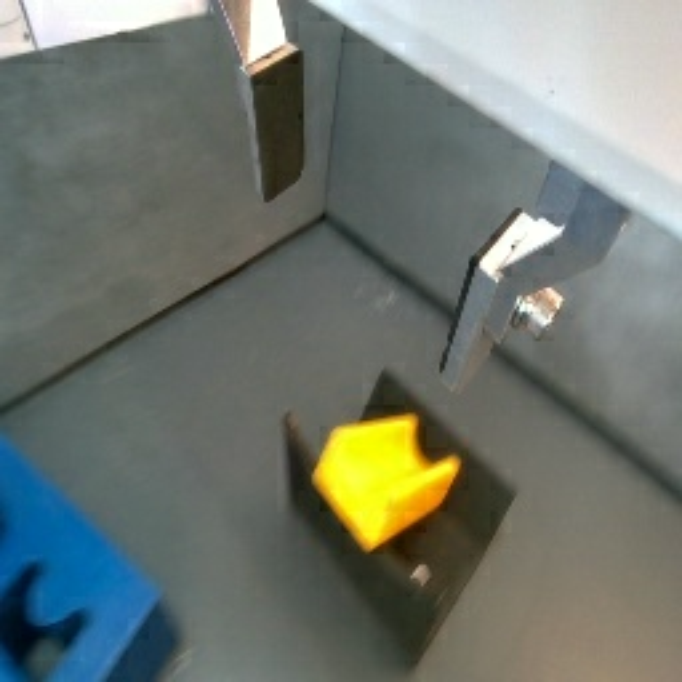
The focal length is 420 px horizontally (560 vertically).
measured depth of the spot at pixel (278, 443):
34.3 centimetres
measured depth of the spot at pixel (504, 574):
28.7 centimetres
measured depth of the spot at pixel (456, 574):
27.9 centimetres
